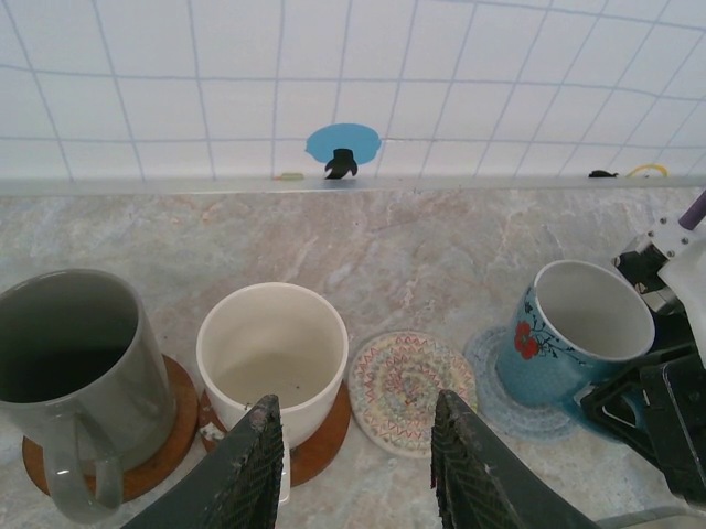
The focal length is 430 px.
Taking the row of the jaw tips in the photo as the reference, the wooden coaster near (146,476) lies below it.
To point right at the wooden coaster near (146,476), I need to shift 13.5 centimeters left and 17.6 centimeters down.
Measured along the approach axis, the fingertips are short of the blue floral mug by 20.2 centimeters.
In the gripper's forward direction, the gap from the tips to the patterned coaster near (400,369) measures 20.7 centimeters.
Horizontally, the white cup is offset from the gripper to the left.
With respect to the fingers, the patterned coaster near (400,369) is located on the right.
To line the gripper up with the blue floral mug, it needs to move 17.3 centimeters right.
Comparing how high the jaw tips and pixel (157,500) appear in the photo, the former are higher.
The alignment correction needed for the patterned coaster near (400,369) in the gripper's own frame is 3.8 centimeters right and 16.5 centimeters down.
